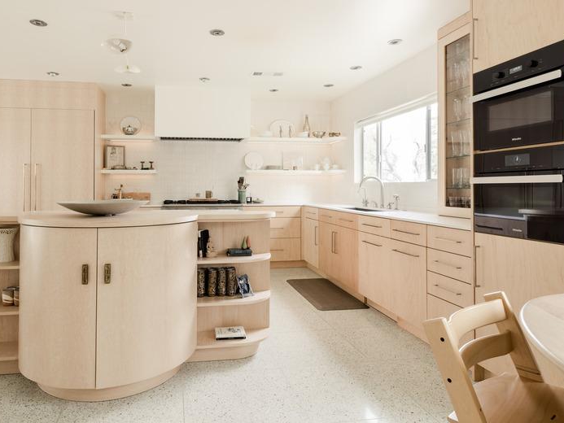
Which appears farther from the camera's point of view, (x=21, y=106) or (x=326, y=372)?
(x=21, y=106)

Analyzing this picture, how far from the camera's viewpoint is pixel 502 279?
7.12ft

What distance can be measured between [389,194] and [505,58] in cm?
276

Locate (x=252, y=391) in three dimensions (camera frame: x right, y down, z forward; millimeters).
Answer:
(-162, 1004, 2322)

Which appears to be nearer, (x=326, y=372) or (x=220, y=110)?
(x=326, y=372)

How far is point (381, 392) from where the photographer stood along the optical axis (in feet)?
7.51

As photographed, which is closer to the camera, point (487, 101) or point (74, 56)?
point (487, 101)

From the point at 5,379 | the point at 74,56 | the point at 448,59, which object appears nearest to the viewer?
the point at 5,379

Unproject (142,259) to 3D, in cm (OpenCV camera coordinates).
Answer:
(-73, 25, 221)

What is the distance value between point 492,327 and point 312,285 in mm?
2836

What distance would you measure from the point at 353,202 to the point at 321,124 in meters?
1.61

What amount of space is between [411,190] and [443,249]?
1.72 m

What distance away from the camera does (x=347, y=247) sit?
441 centimetres

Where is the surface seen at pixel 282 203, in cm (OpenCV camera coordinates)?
(0, -11, 611)

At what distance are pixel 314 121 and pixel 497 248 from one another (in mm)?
4832

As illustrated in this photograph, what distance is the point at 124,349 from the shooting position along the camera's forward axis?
7.15 feet

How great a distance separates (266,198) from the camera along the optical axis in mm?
6589

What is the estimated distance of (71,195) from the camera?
5.52m

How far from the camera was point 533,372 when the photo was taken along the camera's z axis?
122cm

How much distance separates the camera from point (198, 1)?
3.17 m

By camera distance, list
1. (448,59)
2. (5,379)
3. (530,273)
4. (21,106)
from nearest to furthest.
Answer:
1. (530,273)
2. (5,379)
3. (448,59)
4. (21,106)

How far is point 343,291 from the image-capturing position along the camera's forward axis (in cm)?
468

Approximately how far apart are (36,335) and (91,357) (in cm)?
31
